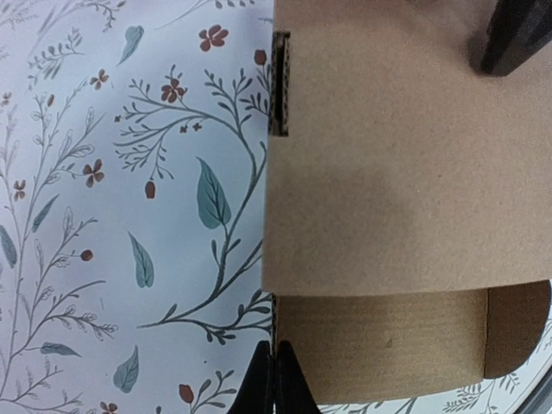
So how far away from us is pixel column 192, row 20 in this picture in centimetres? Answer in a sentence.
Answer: Pixel column 192, row 20 has a depth from the camera of 13.7 centimeters.
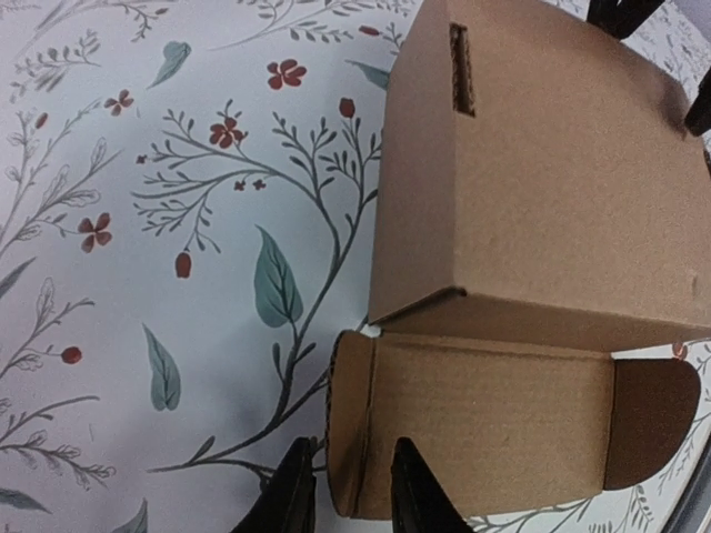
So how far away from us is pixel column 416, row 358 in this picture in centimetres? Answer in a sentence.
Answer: Pixel column 416, row 358 has a depth from the camera of 11.1 centimeters.
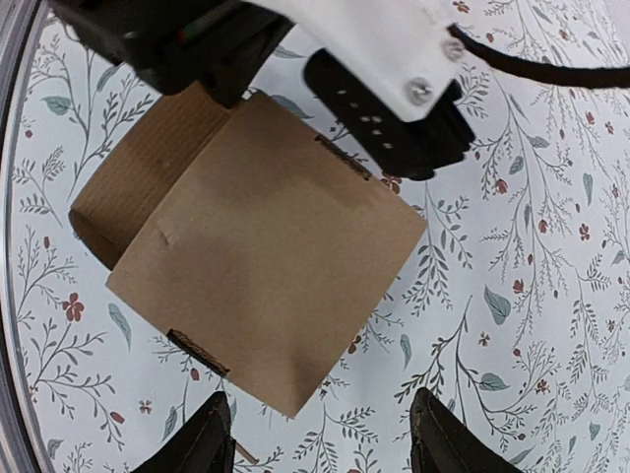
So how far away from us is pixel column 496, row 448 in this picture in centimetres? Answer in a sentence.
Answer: Pixel column 496, row 448 has a depth from the camera of 21.2 centimeters.
